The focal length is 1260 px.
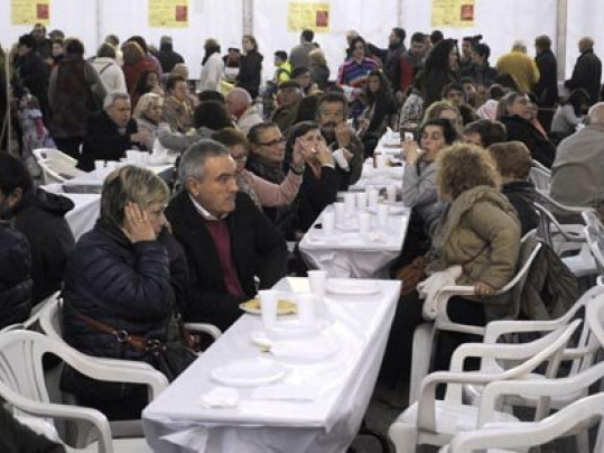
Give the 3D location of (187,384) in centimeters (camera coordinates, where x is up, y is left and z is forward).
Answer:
(-44, 32, 349)

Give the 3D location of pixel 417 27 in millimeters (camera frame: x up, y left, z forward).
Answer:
(2866, -1660, 18312)

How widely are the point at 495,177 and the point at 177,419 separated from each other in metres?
2.93

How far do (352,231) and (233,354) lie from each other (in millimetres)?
2683

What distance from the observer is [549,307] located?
5669 millimetres

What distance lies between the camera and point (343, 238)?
6.20m

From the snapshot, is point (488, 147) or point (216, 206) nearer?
point (216, 206)

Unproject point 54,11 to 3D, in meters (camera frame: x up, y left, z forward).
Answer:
(3.17, 3.66, 18.51)

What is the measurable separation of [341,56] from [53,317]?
14858 mm

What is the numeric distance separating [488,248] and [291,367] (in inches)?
81.2

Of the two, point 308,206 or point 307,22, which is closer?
point 308,206

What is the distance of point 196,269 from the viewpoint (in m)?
5.09

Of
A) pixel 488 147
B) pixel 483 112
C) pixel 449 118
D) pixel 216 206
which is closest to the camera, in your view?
pixel 216 206

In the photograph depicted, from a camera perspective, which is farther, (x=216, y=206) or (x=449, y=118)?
(x=449, y=118)

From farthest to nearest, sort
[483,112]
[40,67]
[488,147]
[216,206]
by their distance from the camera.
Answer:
[40,67] → [483,112] → [488,147] → [216,206]

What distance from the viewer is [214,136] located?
6.66 m

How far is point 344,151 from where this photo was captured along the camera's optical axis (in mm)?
7965

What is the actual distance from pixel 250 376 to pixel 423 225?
3799mm

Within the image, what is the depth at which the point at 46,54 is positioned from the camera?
15515 mm

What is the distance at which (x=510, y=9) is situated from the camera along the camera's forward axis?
59.1 feet

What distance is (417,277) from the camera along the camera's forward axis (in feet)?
20.3

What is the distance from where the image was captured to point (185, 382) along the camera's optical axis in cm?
350

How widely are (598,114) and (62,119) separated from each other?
16.6 ft
